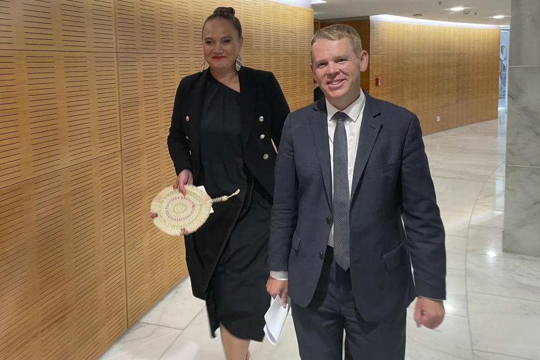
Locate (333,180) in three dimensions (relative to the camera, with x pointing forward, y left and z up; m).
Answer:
(1.72, -0.22, 0.00)

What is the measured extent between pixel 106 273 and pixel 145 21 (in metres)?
1.70

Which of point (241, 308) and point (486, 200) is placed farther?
point (486, 200)

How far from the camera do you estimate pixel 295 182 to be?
1.84 meters

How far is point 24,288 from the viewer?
2418 millimetres

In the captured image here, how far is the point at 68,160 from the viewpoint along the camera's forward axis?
106 inches

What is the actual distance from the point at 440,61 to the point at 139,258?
11.8 metres

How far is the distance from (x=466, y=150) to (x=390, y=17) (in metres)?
3.47

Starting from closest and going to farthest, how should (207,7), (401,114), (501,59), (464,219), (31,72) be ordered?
(401,114) < (31,72) < (207,7) < (464,219) < (501,59)

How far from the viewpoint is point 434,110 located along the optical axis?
1340 centimetres

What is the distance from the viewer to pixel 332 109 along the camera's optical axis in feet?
5.79

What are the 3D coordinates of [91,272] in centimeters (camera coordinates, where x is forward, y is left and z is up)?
(297, 105, -54)

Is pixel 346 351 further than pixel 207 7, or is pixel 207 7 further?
pixel 207 7

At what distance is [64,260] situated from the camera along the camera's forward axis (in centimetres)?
271

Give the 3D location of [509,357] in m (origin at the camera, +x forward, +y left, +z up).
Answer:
(3.08, -1.45, -1.07)

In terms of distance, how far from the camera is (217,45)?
2395mm

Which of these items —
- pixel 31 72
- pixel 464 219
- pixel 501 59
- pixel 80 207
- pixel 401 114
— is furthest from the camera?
pixel 501 59

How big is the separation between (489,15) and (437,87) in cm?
223

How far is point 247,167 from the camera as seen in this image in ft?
8.27

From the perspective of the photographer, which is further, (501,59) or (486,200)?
(501,59)

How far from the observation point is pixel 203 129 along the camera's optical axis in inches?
98.5

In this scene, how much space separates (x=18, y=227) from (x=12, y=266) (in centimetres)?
18

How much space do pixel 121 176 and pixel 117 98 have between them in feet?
1.63
